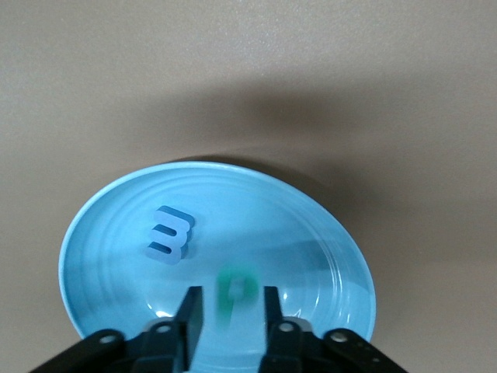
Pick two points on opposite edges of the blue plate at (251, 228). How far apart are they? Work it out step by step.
Actual span ≈ 18.2 cm
Edges: (59, 267), (367, 267)
Apparent span = 367 - 59 = 308 px
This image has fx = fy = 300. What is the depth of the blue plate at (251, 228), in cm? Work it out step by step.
Depth = focal length · actual span / apparent span = 300 · 18.2 / 308 = 17.7 cm
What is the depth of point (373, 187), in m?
0.17
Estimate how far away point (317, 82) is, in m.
0.16
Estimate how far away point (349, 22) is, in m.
0.14
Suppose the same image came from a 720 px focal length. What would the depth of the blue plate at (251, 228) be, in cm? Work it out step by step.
Depth = focal length · actual span / apparent span = 720 · 18.2 / 308 = 42.5 cm
